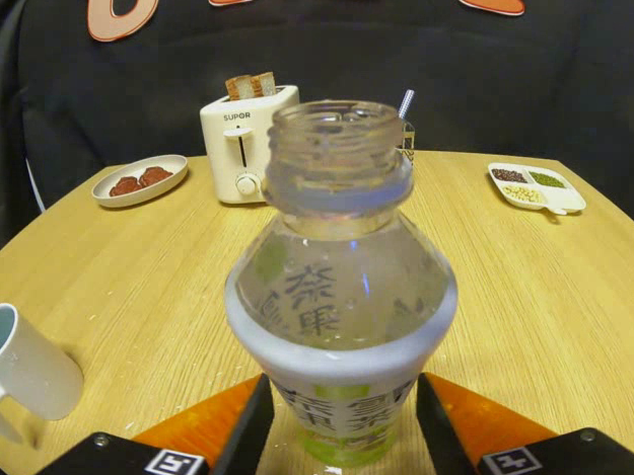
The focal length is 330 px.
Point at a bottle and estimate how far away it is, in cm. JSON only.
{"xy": [339, 290], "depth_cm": 8.0}
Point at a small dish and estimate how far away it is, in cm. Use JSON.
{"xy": [171, 163], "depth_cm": 58.5}
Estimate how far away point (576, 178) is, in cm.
53.1
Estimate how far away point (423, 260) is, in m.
0.089
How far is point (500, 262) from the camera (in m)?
0.335
